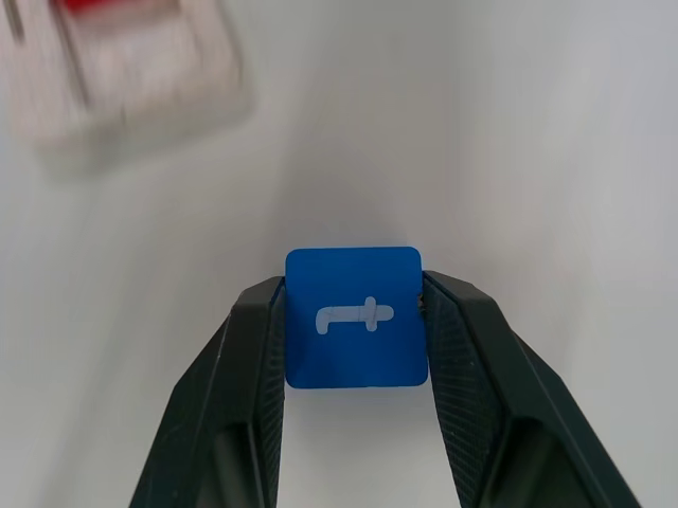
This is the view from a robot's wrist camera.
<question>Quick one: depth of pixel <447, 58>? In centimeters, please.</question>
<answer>11.8 cm</answer>
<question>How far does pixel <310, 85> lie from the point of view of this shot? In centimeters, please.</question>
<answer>11.5 cm</answer>
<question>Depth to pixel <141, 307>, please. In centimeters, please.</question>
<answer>10.7 cm</answer>
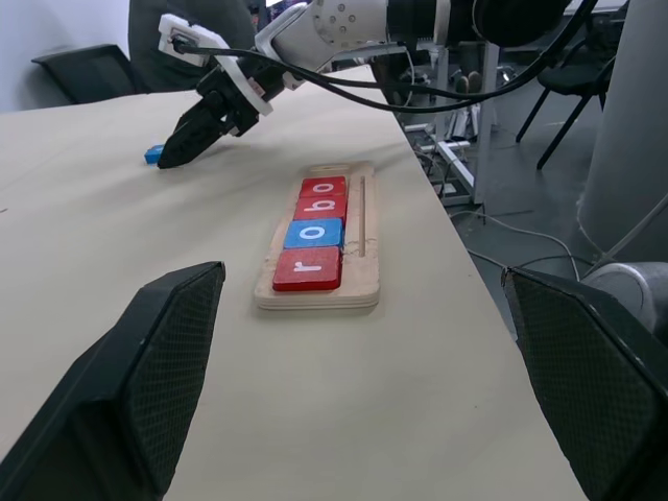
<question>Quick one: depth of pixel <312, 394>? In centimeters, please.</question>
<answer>15.6 cm</answer>
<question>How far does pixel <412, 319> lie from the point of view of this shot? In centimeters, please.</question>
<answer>18.4 cm</answer>
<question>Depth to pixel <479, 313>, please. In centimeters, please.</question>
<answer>18.4 cm</answer>
